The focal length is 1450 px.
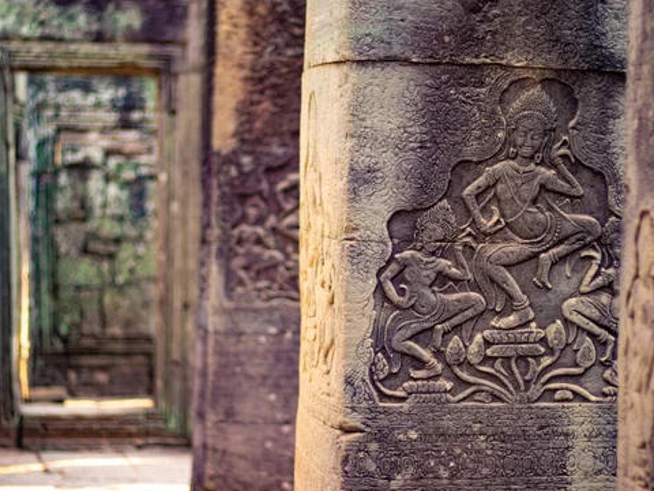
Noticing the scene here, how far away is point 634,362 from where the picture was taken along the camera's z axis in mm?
2947

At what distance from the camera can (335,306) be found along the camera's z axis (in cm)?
406

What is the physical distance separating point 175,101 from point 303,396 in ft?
16.8

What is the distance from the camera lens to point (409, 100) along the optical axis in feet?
13.2

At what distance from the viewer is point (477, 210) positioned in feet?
13.5

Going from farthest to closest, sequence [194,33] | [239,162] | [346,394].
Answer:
[194,33] → [239,162] → [346,394]

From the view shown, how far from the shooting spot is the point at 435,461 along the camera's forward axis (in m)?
4.10

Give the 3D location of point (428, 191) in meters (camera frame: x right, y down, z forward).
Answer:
(0.28, -0.15, 4.05)

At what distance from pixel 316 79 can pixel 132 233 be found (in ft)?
35.9

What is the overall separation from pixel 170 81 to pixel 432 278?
214 inches

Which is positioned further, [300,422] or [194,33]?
[194,33]

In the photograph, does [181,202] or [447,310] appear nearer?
[447,310]

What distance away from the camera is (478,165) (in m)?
4.13

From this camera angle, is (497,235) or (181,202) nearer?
(497,235)

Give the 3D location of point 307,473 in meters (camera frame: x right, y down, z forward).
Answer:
(-0.06, 0.68, 4.29)

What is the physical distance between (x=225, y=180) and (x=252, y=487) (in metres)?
1.34

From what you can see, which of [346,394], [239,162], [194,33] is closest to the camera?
[346,394]

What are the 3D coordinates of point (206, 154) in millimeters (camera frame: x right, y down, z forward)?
(-530, -398, 6344)

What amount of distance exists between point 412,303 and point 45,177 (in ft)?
35.4

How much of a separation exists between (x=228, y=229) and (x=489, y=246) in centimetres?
231

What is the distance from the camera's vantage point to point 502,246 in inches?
164

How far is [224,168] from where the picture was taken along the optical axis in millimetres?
6239

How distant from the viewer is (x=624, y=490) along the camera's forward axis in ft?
9.82
